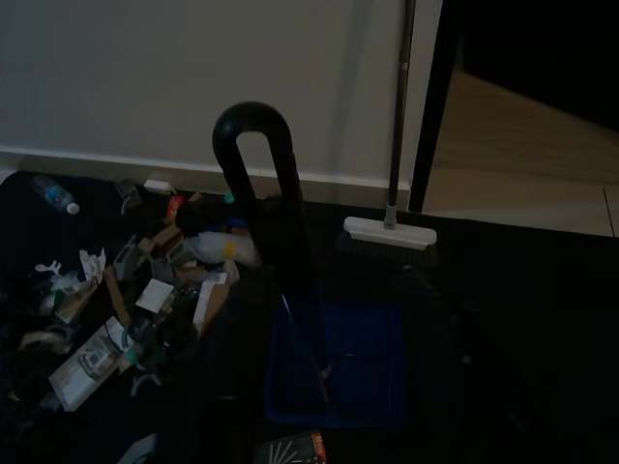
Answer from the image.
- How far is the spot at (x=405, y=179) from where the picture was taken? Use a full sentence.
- The distance between the lens and the spot at (x=405, y=179) is 36.4 inches.
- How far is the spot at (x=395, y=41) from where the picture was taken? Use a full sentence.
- The distance between the lens and the spot at (x=395, y=41) is 25.5 inches.
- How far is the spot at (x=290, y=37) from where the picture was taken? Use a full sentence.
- The distance between the lens and the spot at (x=290, y=37) is 26.7 inches.
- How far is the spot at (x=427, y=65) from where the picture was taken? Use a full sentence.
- The distance between the lens and the spot at (x=427, y=65) is 26.6 inches.
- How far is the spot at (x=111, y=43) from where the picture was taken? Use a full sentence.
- The distance between the lens and the spot at (x=111, y=43) is 30.5 inches.
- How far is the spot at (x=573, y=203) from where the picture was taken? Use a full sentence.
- The distance between the lens and the spot at (x=573, y=203) is 39.1 inches.
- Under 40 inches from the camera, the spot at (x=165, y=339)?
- yes
